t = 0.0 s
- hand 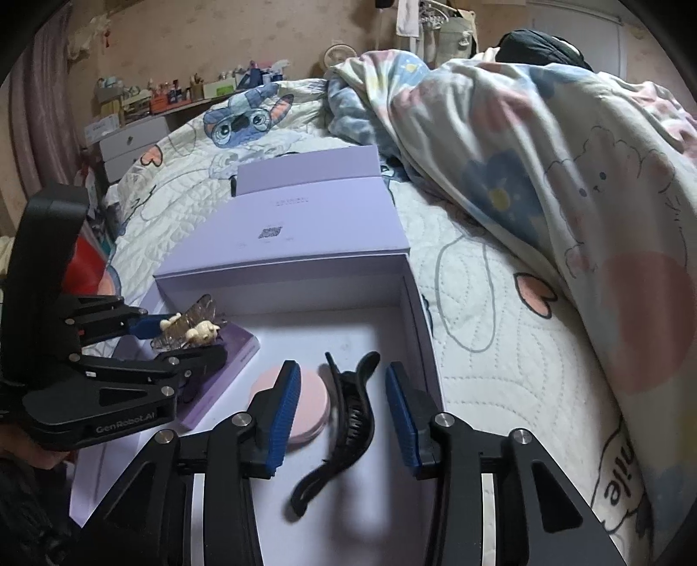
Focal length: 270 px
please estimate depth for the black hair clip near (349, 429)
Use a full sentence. The camera sees the black hair clip near (349, 429) at a depth of 13.8 centimeters.
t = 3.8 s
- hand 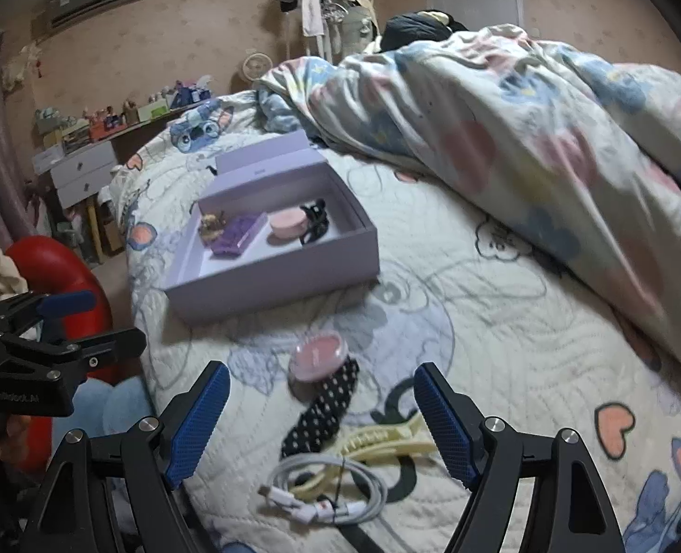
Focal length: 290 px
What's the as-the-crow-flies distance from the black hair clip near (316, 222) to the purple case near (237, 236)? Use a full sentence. Measured in 3D, the distance from the black hair clip near (316, 222) to the purple case near (237, 236) is 11.2 centimeters.
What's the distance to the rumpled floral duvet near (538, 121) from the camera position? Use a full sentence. The distance between the camera and the rumpled floral duvet near (538, 121) comes out to 27.8 centimeters.
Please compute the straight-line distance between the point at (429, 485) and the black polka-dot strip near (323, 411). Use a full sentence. In the real scene, the point at (429, 485) and the black polka-dot strip near (323, 411) are separated by 9.8 centimeters, point to point.
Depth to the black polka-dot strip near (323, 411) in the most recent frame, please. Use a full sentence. The black polka-dot strip near (323, 411) in the most recent frame sits 19.2 centimeters from the camera.
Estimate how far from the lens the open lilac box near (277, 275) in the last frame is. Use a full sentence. The image puts the open lilac box near (277, 275) in the last frame at a depth of 27.1 centimeters.
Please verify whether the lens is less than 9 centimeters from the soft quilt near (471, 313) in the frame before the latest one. Nope.
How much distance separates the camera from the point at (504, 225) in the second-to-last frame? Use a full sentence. From the look of it, the point at (504, 225) in the second-to-last frame is 26.3 centimeters from the camera.
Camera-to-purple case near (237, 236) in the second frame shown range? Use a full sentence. Seen from the camera, the purple case near (237, 236) in the second frame shown lies at a depth of 37.4 centimeters.
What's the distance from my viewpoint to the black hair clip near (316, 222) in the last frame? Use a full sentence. The camera depth at the black hair clip near (316, 222) in the last frame is 35.9 centimeters.
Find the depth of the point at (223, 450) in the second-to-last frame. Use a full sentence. The depth of the point at (223, 450) in the second-to-last frame is 6.1 centimeters.
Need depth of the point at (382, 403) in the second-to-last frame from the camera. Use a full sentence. The distance between the lens and the point at (382, 403) in the second-to-last frame is 16.5 centimeters.
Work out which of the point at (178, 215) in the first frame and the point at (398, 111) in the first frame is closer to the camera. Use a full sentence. Of the point at (178, 215) in the first frame and the point at (398, 111) in the first frame, the shallower in depth is the point at (178, 215) in the first frame.
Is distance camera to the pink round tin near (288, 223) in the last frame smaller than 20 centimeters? Nope.
